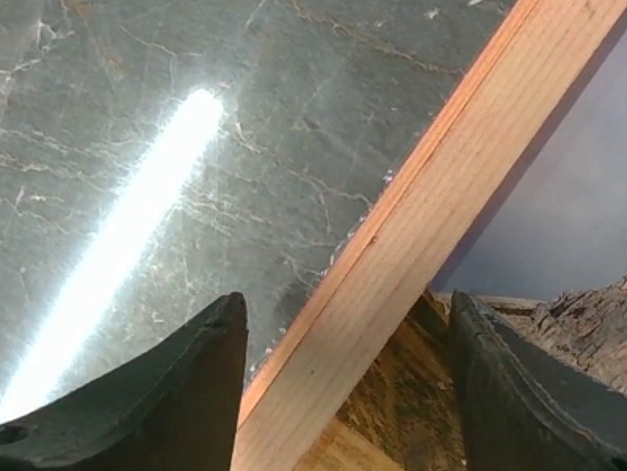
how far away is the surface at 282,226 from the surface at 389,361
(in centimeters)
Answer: Approximately 4.2 centimeters.
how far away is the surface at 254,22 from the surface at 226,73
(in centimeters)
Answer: Approximately 1.4 centimeters.
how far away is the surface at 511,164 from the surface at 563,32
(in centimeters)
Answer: Approximately 2.9 centimeters.
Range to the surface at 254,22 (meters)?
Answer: Approximately 0.169 meters.
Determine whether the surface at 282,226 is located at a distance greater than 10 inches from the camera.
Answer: No.
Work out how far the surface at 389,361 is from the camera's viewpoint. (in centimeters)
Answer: Approximately 15.8 centimeters.
